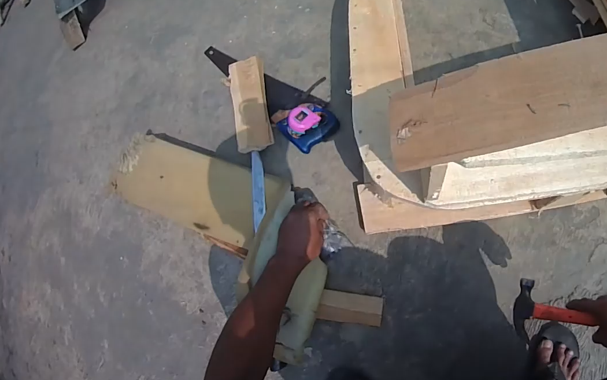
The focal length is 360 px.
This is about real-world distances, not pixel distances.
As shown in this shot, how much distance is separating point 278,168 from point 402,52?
1.145 ft

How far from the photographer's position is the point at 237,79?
83.4 cm

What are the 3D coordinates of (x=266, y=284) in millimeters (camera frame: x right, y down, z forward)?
(-58, 137, 506)

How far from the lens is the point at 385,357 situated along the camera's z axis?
0.621 meters

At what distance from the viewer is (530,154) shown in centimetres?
33.2

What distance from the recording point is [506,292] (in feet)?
1.946

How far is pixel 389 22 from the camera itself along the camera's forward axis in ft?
2.113

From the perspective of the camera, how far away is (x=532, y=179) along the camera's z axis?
0.475 meters

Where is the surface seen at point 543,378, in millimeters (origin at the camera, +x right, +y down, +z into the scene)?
(415, 377, 487)

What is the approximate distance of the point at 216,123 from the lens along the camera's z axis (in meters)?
0.855

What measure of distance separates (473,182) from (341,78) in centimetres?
43.0

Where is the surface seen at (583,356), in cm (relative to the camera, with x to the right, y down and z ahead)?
(53.7, 37.4, 50.1)

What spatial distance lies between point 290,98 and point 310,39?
0.180 metres

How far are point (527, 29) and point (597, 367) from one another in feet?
2.792

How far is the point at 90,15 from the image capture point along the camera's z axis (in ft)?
3.972

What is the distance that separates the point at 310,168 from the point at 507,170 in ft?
1.339

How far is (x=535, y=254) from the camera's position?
1.947 ft

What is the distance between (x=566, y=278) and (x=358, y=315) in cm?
43.5
